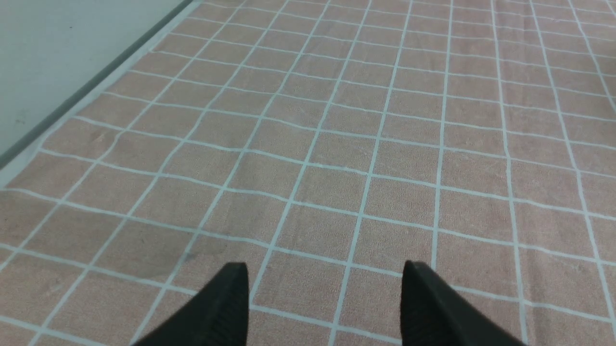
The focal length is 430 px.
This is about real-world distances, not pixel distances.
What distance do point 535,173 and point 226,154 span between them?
0.221 metres

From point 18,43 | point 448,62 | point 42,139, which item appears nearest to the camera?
point 42,139

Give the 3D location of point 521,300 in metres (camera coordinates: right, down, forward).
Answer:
(0.114, 0.066, 0.236)

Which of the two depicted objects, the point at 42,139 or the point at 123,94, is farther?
the point at 123,94

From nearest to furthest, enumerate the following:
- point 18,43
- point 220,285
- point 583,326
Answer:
1. point 220,285
2. point 583,326
3. point 18,43

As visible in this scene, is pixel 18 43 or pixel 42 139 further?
pixel 18 43

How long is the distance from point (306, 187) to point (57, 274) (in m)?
0.156

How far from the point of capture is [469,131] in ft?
1.121

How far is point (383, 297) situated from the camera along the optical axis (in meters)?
0.237

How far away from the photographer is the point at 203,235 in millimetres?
265

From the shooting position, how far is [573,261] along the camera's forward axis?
25.5 cm

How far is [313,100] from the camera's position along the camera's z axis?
370 mm

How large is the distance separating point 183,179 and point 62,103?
188 mm

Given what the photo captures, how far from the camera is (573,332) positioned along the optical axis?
0.223m

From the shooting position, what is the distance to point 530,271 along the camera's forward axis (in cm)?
25.0

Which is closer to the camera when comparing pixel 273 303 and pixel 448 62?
pixel 273 303

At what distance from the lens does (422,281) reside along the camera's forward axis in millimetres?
101

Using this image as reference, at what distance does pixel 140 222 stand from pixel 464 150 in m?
0.232

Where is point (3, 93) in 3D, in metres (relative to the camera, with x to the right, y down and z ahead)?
(-0.247, -0.068, 0.349)

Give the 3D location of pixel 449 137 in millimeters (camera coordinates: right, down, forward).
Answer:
(107, -32, 336)

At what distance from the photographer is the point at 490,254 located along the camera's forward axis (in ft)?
0.845

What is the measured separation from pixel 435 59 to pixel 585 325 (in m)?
0.274

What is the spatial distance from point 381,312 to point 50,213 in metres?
0.213
